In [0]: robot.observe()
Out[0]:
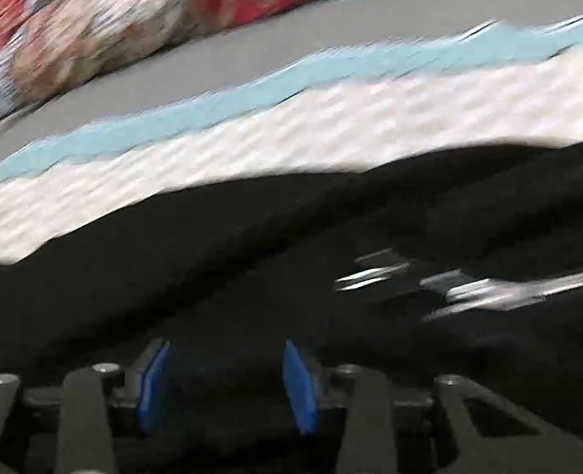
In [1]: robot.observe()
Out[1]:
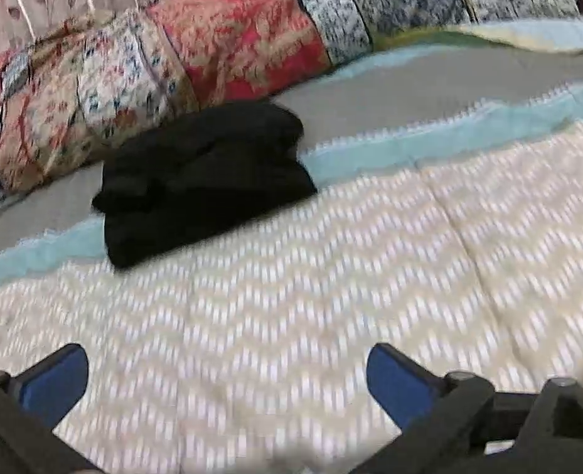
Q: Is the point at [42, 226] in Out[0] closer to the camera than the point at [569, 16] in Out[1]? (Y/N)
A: Y
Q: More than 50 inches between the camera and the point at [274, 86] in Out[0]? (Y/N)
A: N
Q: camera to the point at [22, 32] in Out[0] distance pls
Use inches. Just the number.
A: 29.9
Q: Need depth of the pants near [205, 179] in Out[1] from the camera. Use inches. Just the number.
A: 16.3
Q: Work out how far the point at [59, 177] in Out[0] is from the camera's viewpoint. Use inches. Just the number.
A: 18.7
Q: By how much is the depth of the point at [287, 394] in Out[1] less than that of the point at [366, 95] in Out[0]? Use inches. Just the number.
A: 5.8
